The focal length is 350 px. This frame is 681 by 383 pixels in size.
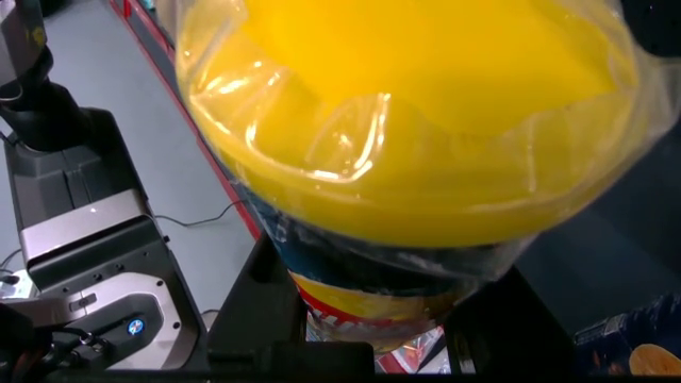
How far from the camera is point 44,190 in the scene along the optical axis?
477 mm

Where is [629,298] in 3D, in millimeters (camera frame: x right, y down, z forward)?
(213, 77, 256)

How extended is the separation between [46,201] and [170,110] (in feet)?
4.260

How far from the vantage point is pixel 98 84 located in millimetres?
1758

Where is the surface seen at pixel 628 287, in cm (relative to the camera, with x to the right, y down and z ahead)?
(21.6, 7.0, 26.1)

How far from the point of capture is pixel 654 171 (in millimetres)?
319

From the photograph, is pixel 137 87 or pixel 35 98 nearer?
pixel 35 98

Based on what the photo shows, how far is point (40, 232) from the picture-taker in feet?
1.460

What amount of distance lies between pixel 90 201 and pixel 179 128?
1209mm

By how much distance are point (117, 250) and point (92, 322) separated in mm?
94

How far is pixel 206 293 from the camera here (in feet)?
3.964

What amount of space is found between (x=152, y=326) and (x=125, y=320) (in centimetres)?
3.5

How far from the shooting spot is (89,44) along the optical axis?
193.1cm

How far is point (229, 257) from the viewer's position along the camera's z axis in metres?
1.266

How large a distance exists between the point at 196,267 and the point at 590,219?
1.224m

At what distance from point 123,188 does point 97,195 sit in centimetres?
3.3

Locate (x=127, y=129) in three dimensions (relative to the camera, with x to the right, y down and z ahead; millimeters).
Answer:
(-959, -291, 1599)

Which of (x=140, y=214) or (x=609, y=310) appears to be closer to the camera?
(x=609, y=310)

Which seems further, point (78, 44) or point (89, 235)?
point (78, 44)

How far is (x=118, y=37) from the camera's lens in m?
1.944

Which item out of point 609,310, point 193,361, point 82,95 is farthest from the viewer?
point 82,95

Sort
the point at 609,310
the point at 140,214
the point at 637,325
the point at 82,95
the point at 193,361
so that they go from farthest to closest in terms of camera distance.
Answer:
the point at 82,95 → the point at 140,214 → the point at 193,361 → the point at 609,310 → the point at 637,325

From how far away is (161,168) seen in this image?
1.475 m
